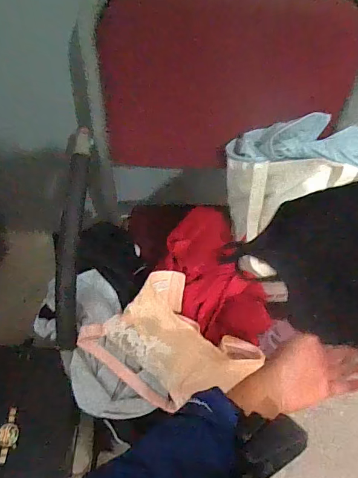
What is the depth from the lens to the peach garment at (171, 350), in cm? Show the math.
Edges: (149, 274), (251, 374)
True span across the view ≈ 23.9 cm
Span in the image = sqrt((251 - 149)^2 + (374 - 274)^2) = 143 px
Focal length ≈ 380 px
Distance = focal length * true span / span in the image = 380 * 23.9 / 143 = 63.5 cm
